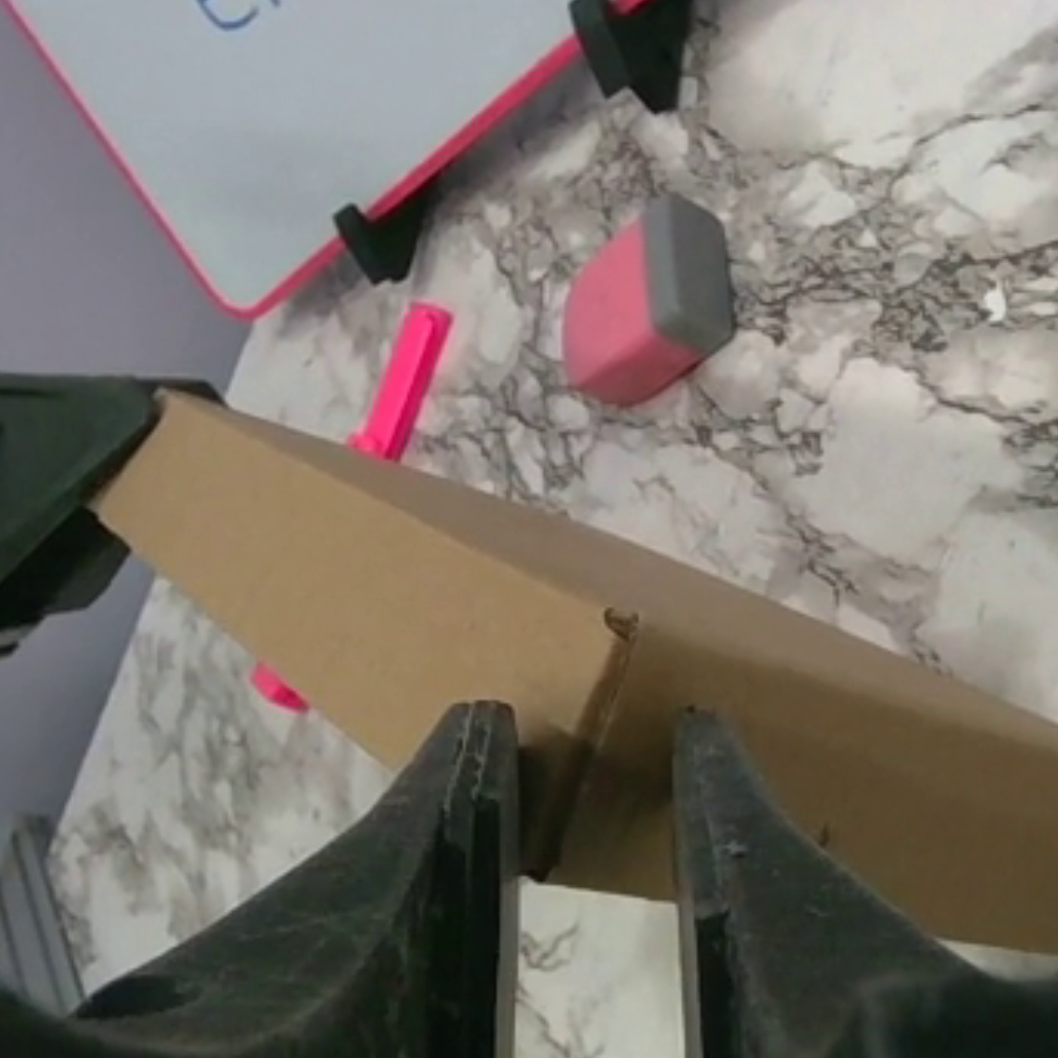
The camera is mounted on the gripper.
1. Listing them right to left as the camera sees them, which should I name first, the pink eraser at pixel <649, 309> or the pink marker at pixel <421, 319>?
The pink eraser.
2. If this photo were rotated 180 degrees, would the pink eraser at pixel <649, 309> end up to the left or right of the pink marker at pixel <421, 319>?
Left.
